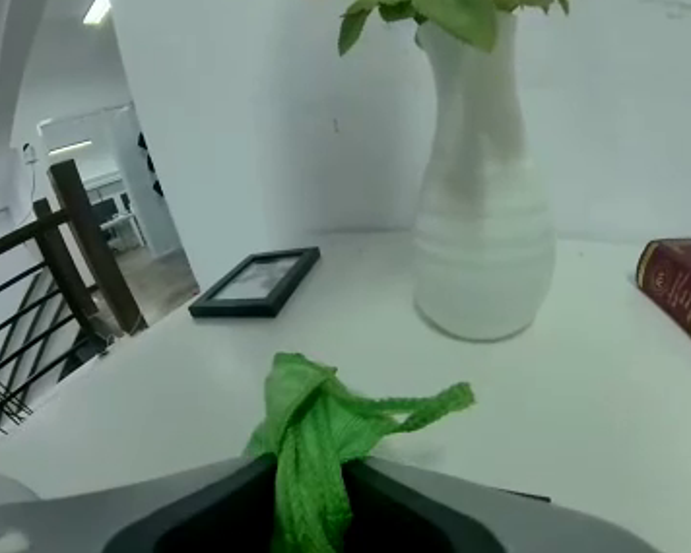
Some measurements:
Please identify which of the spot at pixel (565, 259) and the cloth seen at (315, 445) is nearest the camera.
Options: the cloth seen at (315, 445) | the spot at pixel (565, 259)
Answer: the cloth seen at (315, 445)
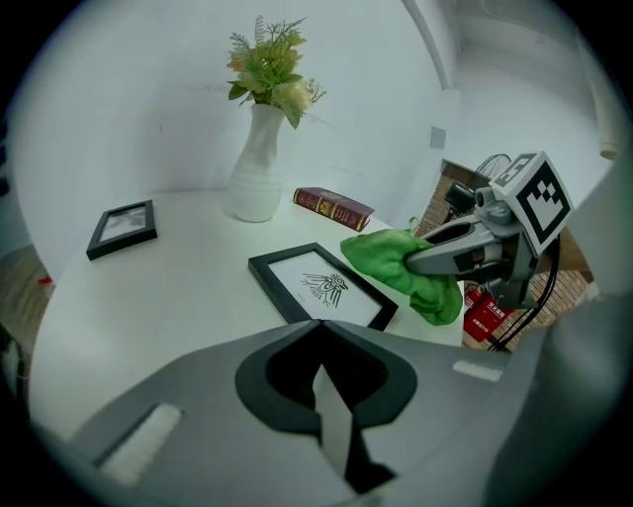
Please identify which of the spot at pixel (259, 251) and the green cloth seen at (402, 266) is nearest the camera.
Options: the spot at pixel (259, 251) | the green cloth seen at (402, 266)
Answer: the green cloth seen at (402, 266)
